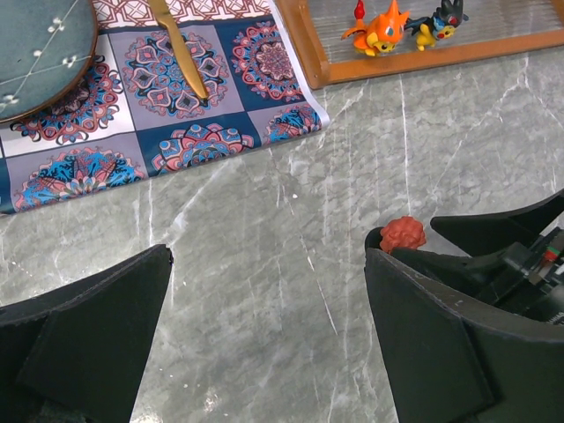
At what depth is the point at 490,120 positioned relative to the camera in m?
0.47

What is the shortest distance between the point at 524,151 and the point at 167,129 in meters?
0.47

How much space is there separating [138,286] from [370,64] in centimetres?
39.0

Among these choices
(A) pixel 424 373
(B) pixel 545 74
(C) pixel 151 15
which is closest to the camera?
(A) pixel 424 373

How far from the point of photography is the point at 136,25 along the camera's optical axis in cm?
37.1

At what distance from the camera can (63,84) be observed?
315 mm

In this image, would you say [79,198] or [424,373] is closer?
[424,373]

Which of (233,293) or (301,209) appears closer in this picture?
(233,293)

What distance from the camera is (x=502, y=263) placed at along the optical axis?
8.74 inches

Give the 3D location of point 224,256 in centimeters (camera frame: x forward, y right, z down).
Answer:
(33.8, -5.5, 4.2)

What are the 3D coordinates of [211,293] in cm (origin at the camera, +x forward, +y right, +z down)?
(32.7, -6.6, 7.6)

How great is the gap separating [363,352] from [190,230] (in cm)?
21.3

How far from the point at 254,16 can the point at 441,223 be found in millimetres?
321

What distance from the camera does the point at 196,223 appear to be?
1.113 feet

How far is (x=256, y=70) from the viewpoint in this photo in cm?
39.6

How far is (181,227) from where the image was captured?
335 millimetres

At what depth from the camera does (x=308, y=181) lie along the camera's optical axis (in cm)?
37.9

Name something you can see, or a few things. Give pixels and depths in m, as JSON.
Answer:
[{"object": "patterned mat", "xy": [229, 142], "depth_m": 0.352}]
